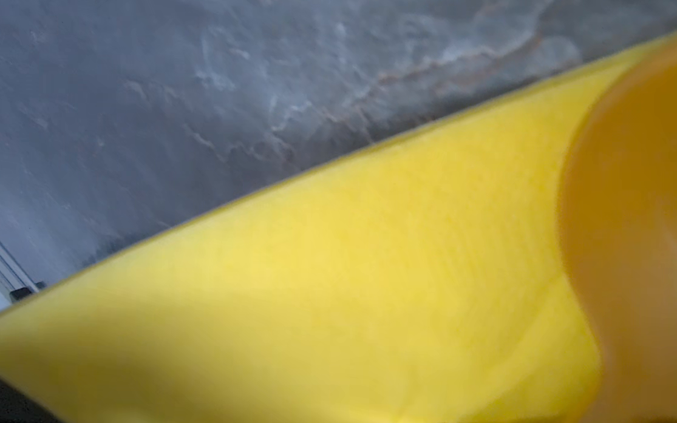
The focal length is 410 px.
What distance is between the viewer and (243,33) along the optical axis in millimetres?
96

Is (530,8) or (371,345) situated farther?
(371,345)

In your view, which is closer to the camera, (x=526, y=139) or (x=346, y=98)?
(x=526, y=139)

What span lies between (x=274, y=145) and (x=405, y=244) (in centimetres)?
4.2

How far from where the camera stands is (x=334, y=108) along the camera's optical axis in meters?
0.083

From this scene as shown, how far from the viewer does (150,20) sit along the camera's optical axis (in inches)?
4.77

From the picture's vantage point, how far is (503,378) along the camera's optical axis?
0.220ft

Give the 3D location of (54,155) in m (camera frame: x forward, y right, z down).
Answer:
(0.214, -0.118, -0.021)

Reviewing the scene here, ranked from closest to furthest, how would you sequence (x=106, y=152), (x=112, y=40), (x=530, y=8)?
(x=530, y=8) < (x=112, y=40) < (x=106, y=152)

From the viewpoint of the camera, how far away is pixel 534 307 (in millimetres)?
59

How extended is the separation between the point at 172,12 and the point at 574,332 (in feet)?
0.366

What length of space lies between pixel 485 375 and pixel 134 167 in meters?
0.135

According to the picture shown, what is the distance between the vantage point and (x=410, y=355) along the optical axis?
8.0cm

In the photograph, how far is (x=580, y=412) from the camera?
56 millimetres

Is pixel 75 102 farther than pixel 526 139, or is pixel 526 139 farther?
pixel 75 102

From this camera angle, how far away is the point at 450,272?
67 mm

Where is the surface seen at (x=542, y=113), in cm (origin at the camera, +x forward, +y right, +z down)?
(5.1, 2.7, -1.2)

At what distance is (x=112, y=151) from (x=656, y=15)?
0.168 m

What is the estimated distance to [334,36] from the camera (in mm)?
78

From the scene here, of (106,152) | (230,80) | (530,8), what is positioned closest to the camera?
(530,8)

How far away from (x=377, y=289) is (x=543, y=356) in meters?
0.033

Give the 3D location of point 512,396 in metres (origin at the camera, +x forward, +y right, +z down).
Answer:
(0.067, 0.031, 0.031)
